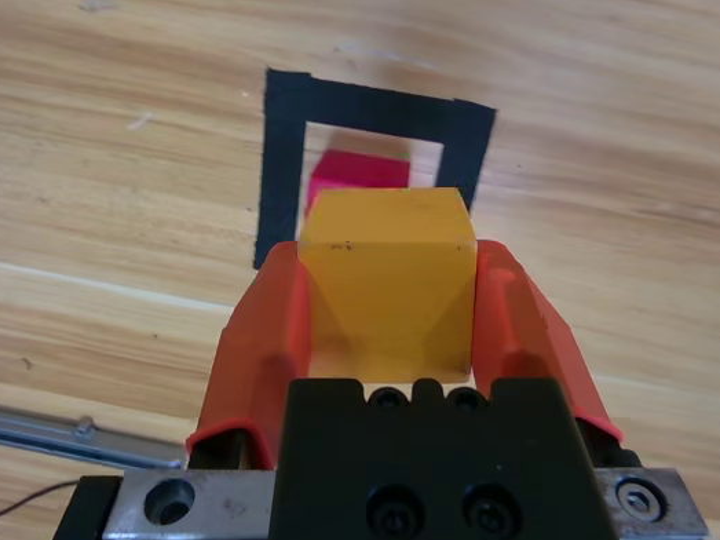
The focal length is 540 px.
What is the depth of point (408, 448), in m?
0.072
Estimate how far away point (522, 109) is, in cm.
23.3
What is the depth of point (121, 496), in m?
0.076
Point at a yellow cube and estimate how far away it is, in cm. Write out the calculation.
Pixel: (388, 254)
Opposite edges: (310, 285), (474, 285)
Apparent size = 474 - 310 = 164 px
True size ≈ 3.9 cm
Distance = focal length × true size / apparent size = 540 × 3.9 / 164 = 12.8 cm
